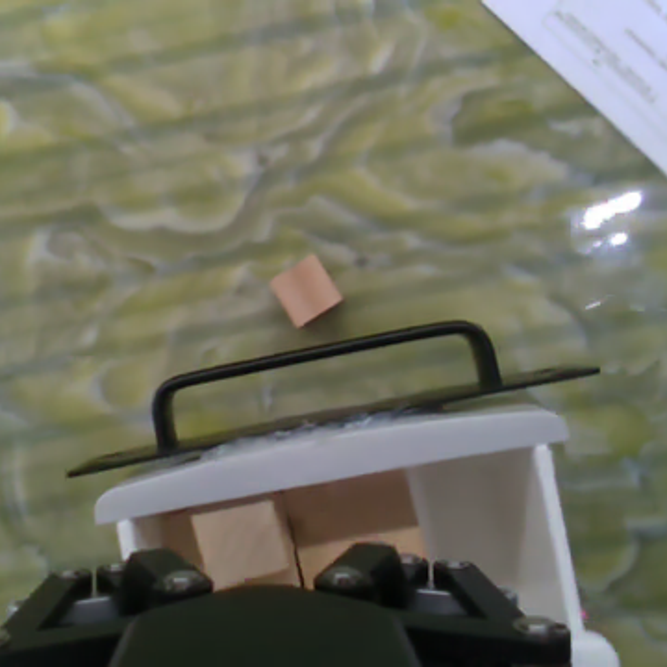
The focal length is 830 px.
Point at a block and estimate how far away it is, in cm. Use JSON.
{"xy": [304, 288], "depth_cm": 45.0}
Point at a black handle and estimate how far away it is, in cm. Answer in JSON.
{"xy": [456, 327], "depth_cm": 31.8}
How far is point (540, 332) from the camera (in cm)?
47.2
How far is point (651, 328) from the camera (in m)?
0.469
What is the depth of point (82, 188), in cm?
48.4
